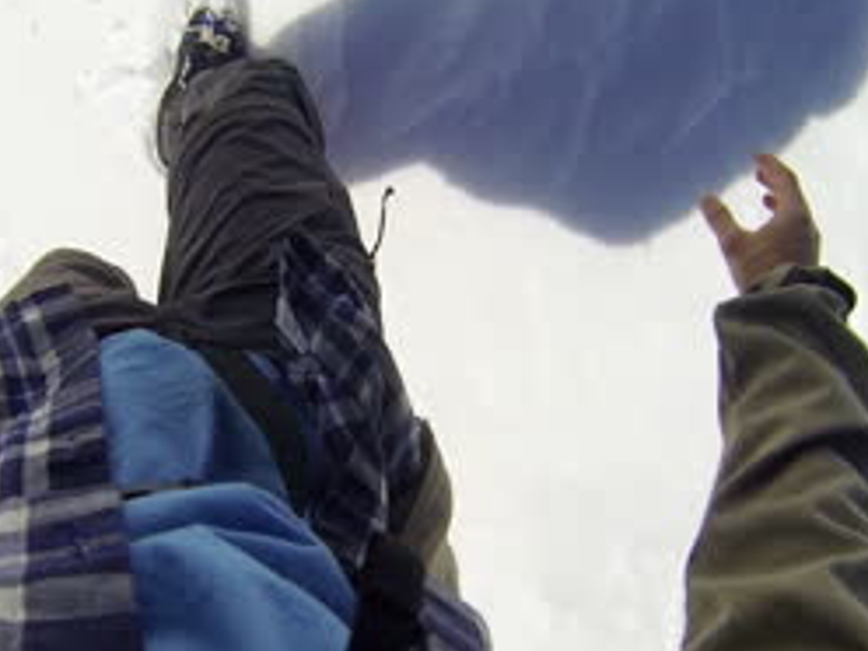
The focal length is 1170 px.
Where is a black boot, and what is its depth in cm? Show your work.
Pixel: (190, 61)
Edges: (159, 155), (225, 12)
Size in the image = √((225 − 159)² + (155 − 12)²) = 157 px
True size ≈ 21.6 cm
Distance from the camera = focal length × true size ÷ size in the image = 1170 × 21.6 ÷ 157 = 161.0 cm
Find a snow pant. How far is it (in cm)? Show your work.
Pixel: (225, 215)
Edges: (106, 334), (313, 103)
Size in the image = √((313 − 106)² + (334 − 103)²) = 310 px
True size ≈ 34.2 cm
Distance from the camera = focal length × true size ÷ size in the image = 1170 × 34.2 ÷ 310 = 129.1 cm
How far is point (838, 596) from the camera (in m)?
0.708
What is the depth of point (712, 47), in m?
1.549
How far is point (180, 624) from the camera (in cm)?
63.6
